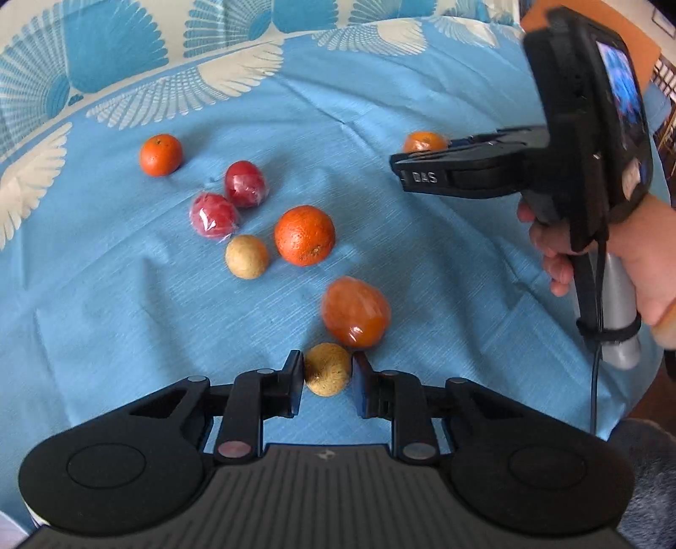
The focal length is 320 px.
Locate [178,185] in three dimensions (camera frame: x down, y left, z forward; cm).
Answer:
(-7.7, 12.0, 22.1)

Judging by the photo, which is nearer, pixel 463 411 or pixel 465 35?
pixel 463 411

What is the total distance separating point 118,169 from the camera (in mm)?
228

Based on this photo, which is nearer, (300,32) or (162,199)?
(162,199)

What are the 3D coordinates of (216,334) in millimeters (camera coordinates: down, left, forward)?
(29, 64, 171)

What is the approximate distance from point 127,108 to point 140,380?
1.021 ft

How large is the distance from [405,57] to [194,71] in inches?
11.71

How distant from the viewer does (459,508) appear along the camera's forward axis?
0.137 feet

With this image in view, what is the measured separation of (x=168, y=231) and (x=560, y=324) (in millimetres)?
292

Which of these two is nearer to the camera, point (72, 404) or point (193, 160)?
point (72, 404)

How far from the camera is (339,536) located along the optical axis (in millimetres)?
38

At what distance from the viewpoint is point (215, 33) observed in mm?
312

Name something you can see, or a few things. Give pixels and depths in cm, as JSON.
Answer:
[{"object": "plastic-wrapped orange", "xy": [356, 313], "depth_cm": 16.0}, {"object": "small orange", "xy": [160, 153], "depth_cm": 20.9}, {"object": "small tan fruit", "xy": [327, 370], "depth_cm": 14.1}]

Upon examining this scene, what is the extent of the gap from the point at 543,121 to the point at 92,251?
56.4 centimetres

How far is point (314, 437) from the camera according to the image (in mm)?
149

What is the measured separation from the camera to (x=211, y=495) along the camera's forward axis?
4.5 cm

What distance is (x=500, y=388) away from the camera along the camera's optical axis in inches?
6.45

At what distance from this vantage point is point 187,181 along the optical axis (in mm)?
224
